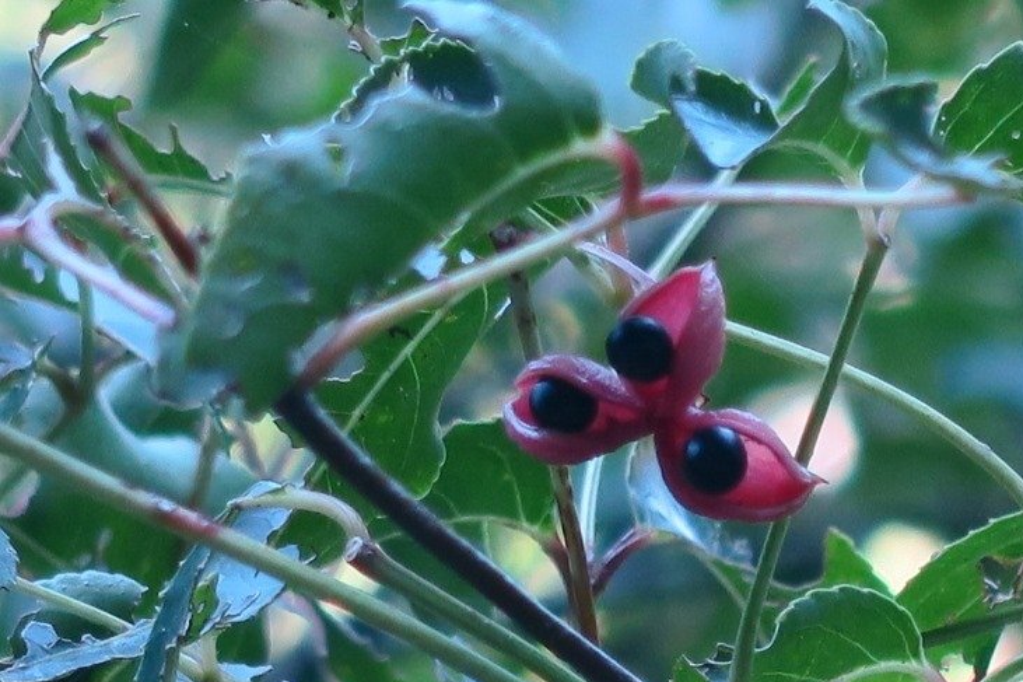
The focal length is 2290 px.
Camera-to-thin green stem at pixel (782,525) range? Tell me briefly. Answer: Depth: 174 mm.
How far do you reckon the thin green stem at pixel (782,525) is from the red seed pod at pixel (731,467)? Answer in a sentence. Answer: It's about 6 mm.
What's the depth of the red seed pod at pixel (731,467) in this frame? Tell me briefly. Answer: Approximately 172 mm.
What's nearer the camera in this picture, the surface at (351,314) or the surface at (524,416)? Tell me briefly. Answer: Looks like the surface at (351,314).
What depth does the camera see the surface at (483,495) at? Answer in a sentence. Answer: I'd say 217 mm.
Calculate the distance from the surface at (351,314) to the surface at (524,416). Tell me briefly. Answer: Around 43 mm.
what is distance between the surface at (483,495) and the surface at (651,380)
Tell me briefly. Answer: Looks like 48 mm.
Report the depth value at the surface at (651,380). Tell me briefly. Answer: Close to 174 mm.
